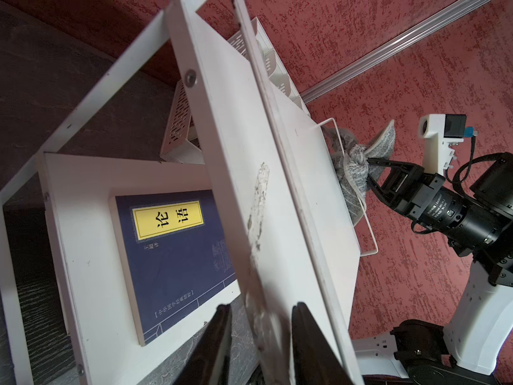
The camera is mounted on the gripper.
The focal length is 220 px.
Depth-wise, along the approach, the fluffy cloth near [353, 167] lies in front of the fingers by 242 millimetres.
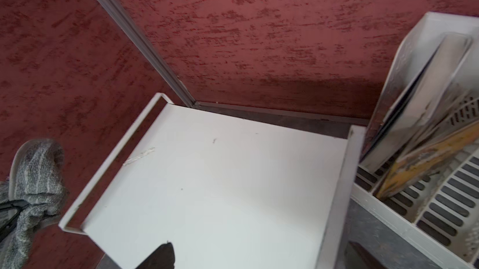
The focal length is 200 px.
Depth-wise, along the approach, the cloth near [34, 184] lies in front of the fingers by 144 millimetres.
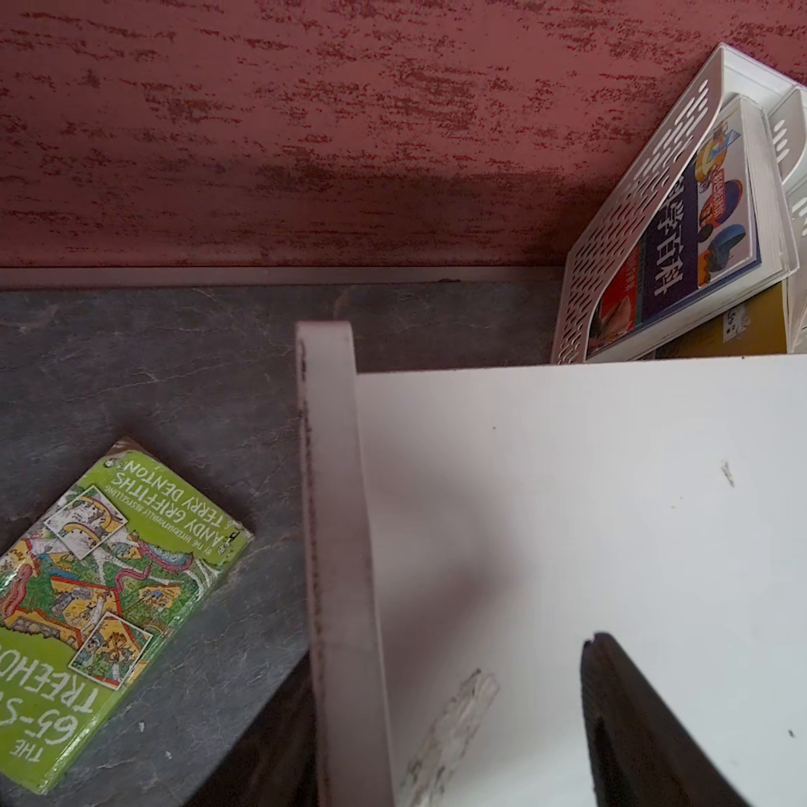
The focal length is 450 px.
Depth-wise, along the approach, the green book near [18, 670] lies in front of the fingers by 141 millimetres.
